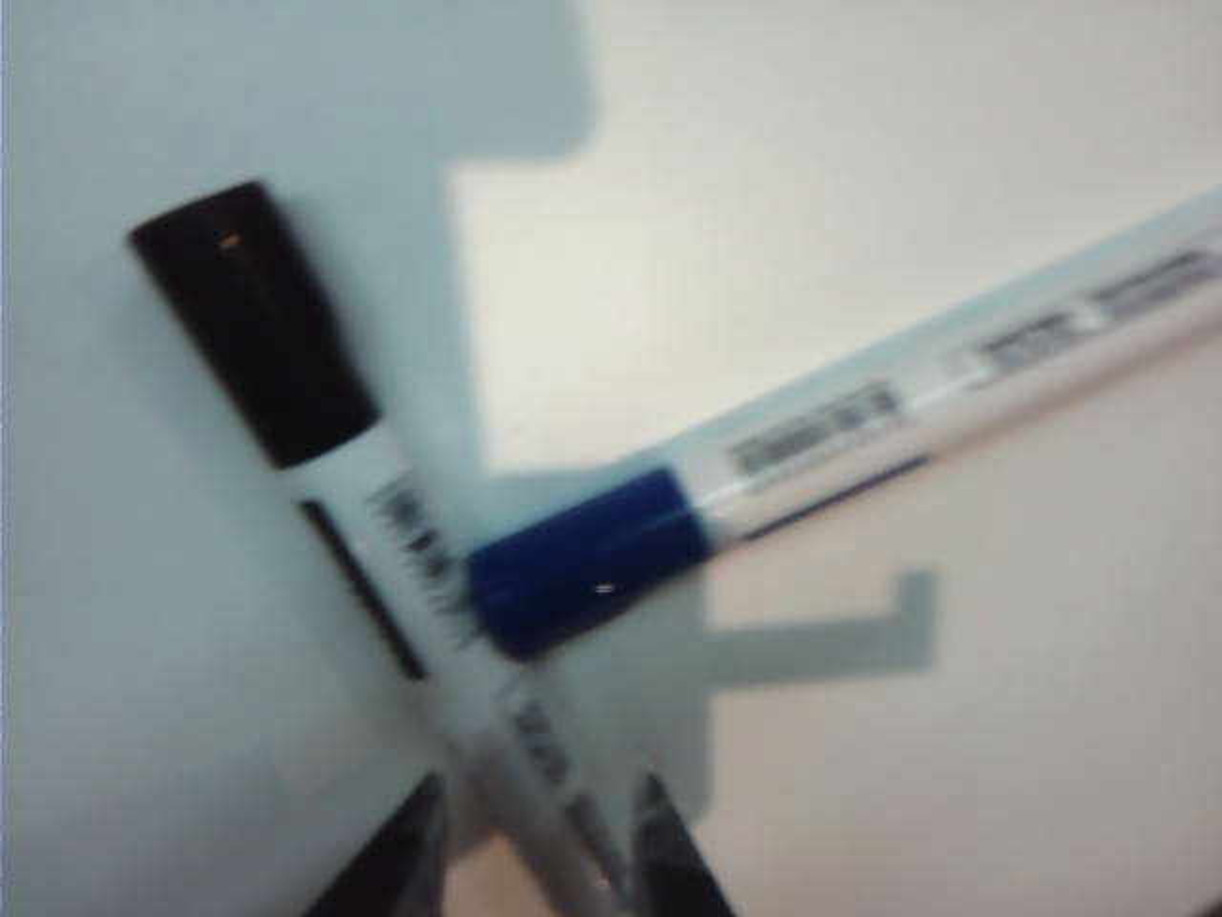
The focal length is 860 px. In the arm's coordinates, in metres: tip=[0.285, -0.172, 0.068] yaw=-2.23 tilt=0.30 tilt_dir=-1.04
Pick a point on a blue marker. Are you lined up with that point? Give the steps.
Blue marker: at (863, 421)
Spot straight below the gripper: (539, 694)
Error right in the image ≈ 0.043 m
Error up in the image ≈ 0.038 m
Image right, in the arm's axes = (cos(yaw), sin(yaw)) = (cos(-2.23), sin(-2.23)) = (-0.612, -0.790)
Image up, in the arm's axes = (-sin(yaw), cos(yaw)) = (0.790, -0.612)
Move = error right × image right + error up × image up = 0.043 × (-0.612, -0.790) + 0.038 × (0.790, -0.612) = (0.004, -0.057) m
New position = tip + move = (0.285, -0.172) + (0.004, -0.057) = (0.289, -0.229) m
Length of the move = √(0.004² + (-0.057)²) = 0.057 m
Lined up (within 0.02 m)? 0.057 ≥ 0.02, so no
